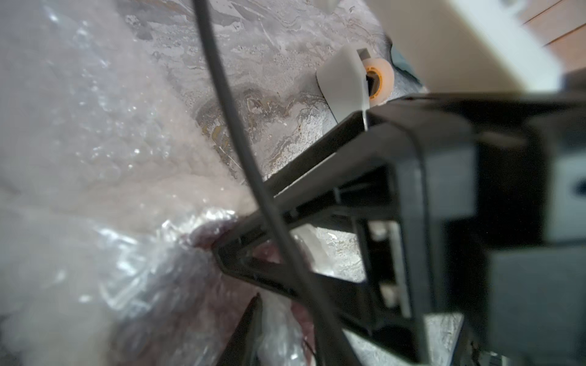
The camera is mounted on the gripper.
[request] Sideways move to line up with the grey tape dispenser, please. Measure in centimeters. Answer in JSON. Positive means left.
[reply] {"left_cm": -6.3}
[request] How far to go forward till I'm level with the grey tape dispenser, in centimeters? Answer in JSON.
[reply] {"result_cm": 18.9}
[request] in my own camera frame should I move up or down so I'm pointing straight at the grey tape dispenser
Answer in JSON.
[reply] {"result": "up"}
